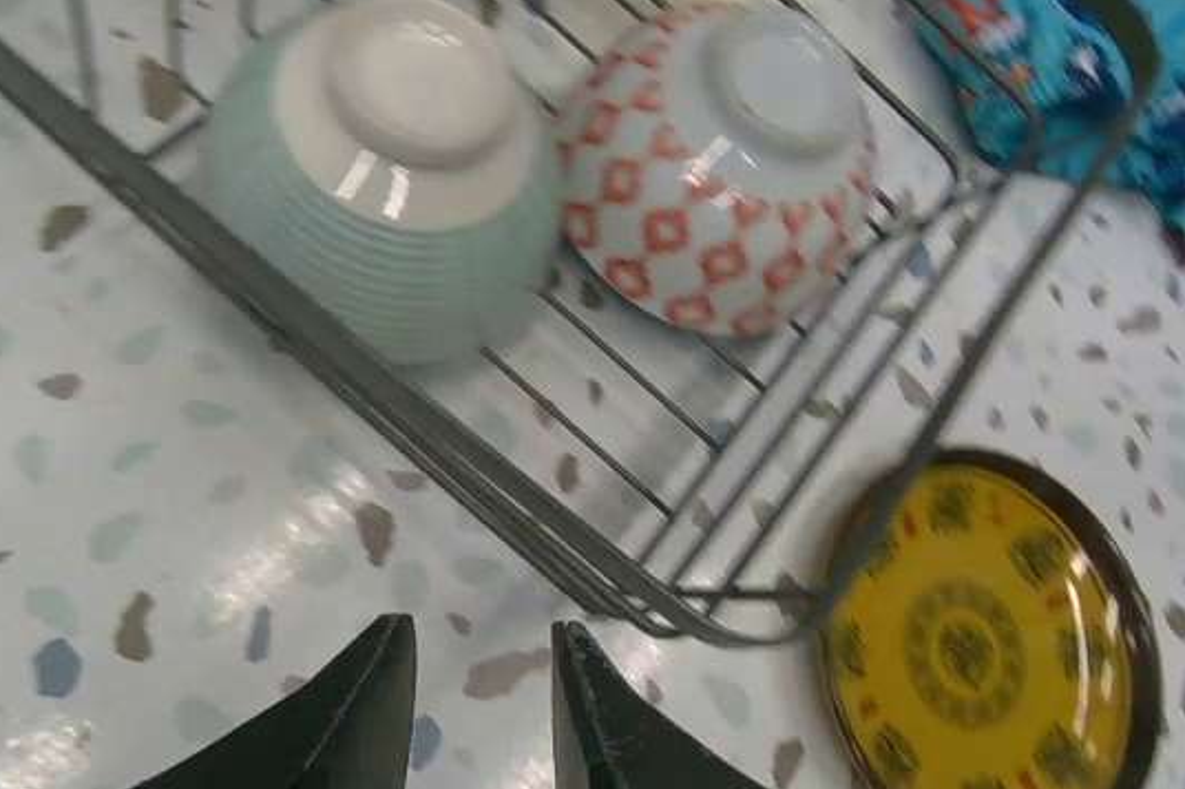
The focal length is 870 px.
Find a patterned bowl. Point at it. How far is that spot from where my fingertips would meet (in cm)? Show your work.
Where the fingertips would meet: pixel (481, 638), depth ≈ 14.8 cm
Patterned bowl: pixel (715, 135), depth ≈ 25.0 cm
Forward = object depth - fingertip depth = 25.0 - 14.8 = 10.2 cm
Right of the fingertips ≈ 6.2 cm
Down from the fingertips ≈ -12.9 cm
Straight-line distance = √(forward² + right² + down²) = √(10.2² + 6.2² + (-12.9)²) = 17.6 cm
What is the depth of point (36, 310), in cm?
25.4
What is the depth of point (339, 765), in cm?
8.6
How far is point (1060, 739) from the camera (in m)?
0.32
